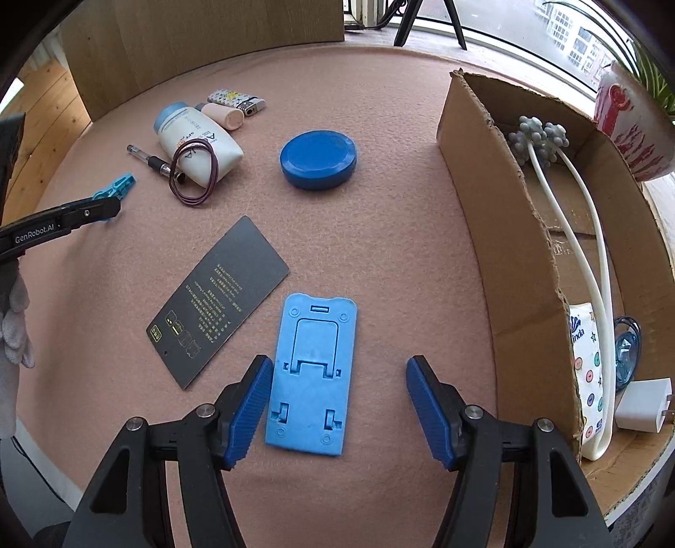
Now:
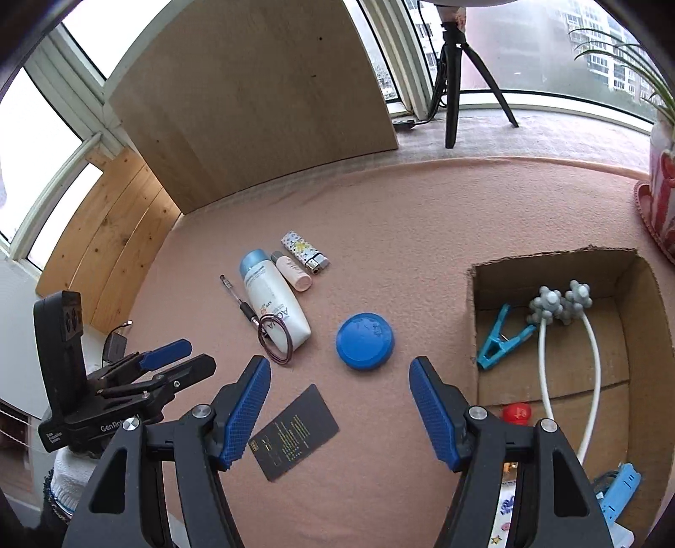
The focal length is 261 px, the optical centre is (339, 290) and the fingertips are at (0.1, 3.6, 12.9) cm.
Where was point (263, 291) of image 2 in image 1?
[184, 126]
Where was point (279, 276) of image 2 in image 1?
[204, 116]
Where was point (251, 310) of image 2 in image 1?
[161, 161]
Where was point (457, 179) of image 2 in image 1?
[409, 62]
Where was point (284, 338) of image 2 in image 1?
[207, 163]
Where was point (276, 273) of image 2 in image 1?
[201, 114]
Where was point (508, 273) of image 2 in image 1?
[491, 101]
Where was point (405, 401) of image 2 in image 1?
[385, 222]
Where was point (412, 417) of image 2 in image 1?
[399, 242]
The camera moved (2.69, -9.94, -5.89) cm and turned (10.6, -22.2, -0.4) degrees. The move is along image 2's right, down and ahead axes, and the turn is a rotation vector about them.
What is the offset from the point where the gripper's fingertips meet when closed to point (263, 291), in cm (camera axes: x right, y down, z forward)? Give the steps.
In image 1: (184, 126)
Lens distortion: too large to triangulate
Estimated depth ≈ 26.5 cm
Right of the camera ≈ -7.9 cm
Down from the camera ≈ 0.1 cm
Offset = (right, down, depth) − fingertips = (-7.9, 0.1, 26.5) − (0.1, 3.6, 12.9) = (-8.0, -3.5, 13.6) cm
Between the fingers? no
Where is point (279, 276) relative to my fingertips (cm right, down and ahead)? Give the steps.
In image 1: (204, 116)
Lens distortion: too large to triangulate
Estimated depth ≈ 27.7 cm
Right of the camera = (x − centre x) × depth ÷ focal length = (279 − 339) × 27.7 ÷ 261 = -6.4 cm
Down from the camera = (y − centre y) × depth ÷ focal length = (276 − 290) × 27.7 ÷ 261 = -1.5 cm
Offset = (right, down, depth) − fingertips = (-6.4, -1.5, 27.7) − (0.1, 3.6, 12.9) = (-6.5, -5.1, 14.8) cm
Between the fingers? no
